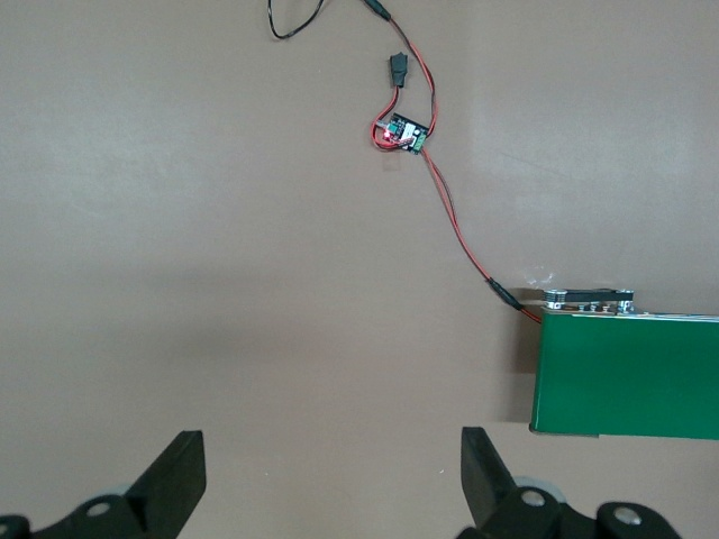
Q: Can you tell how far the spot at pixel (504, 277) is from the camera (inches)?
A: 22.6in
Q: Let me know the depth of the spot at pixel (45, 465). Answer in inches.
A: 24.6in
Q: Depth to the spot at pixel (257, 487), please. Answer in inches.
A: 24.6in
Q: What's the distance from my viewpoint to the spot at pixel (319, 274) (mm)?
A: 579mm
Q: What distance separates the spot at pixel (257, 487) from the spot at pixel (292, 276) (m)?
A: 0.315m
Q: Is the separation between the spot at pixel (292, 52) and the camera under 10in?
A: no
